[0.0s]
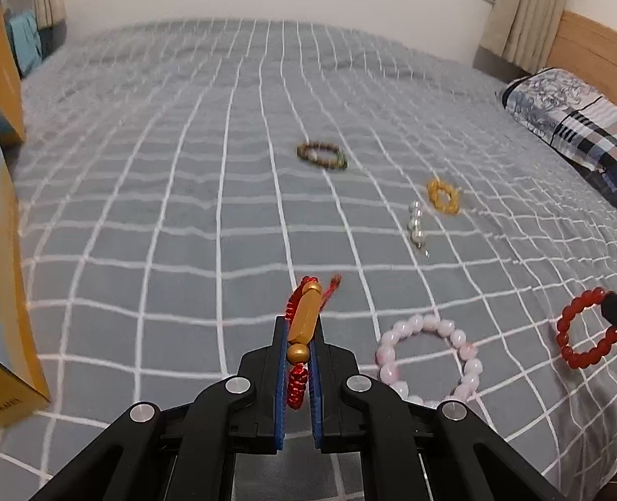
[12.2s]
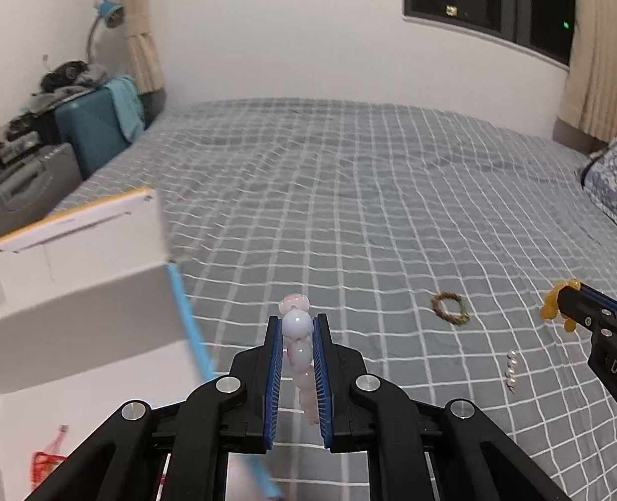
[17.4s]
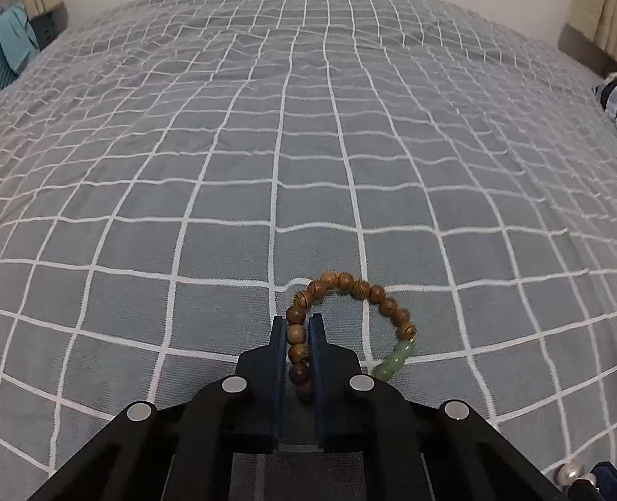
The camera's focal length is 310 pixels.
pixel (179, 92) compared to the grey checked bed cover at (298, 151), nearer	the grey checked bed cover at (298, 151)
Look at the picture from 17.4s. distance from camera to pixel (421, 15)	509 millimetres
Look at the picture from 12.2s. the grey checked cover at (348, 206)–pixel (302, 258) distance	204 millimetres
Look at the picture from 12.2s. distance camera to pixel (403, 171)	767 millimetres
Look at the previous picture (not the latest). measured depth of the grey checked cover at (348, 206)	620 millimetres
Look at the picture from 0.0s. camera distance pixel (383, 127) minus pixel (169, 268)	244 millimetres
